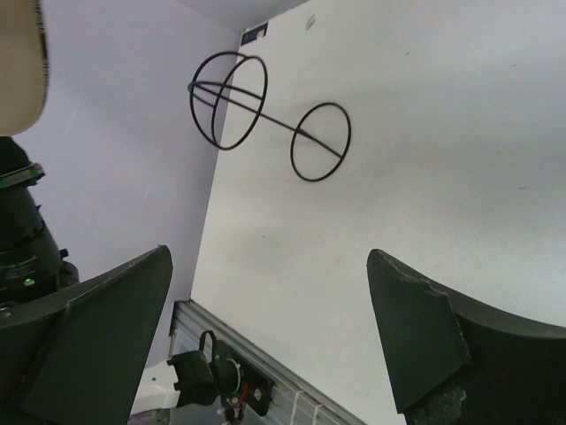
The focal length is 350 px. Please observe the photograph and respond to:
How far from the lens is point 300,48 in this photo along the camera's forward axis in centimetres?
70.5

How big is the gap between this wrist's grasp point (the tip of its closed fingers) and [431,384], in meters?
0.08

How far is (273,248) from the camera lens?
680mm

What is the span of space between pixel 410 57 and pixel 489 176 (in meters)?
0.22

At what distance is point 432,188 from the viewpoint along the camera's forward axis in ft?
1.49

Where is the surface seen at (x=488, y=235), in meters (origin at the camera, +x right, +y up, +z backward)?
(0.237, -0.021, -0.396)

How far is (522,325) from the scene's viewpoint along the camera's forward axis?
0.07 metres

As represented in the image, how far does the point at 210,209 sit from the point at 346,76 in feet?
1.54

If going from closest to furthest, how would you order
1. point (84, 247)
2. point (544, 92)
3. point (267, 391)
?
point (544, 92), point (267, 391), point (84, 247)

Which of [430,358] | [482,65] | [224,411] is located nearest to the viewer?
[430,358]

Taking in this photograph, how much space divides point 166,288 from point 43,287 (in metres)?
0.28

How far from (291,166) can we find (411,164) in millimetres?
254

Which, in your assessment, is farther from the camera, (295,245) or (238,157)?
(238,157)

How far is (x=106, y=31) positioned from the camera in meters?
0.74

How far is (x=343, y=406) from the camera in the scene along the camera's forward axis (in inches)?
19.97

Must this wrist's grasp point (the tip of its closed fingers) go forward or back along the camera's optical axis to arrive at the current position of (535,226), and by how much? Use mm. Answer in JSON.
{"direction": "forward", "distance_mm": 214}

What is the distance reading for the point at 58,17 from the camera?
0.68 meters

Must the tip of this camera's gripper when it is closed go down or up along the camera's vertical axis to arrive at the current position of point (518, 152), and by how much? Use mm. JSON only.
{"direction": "up", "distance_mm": 89}

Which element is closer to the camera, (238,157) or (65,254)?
(65,254)

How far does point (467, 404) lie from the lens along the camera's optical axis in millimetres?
71

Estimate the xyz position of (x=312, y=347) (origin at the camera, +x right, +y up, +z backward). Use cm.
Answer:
(4.8, -21.3, -56.9)

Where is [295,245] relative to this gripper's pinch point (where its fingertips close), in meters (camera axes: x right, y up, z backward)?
(0.029, -0.034, -0.483)

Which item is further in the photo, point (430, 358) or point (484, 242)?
point (484, 242)

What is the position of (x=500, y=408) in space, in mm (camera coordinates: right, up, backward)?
(40, -35, -63)

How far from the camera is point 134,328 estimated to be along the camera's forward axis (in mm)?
113

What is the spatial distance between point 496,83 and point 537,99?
52 millimetres

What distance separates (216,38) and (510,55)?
2.330ft
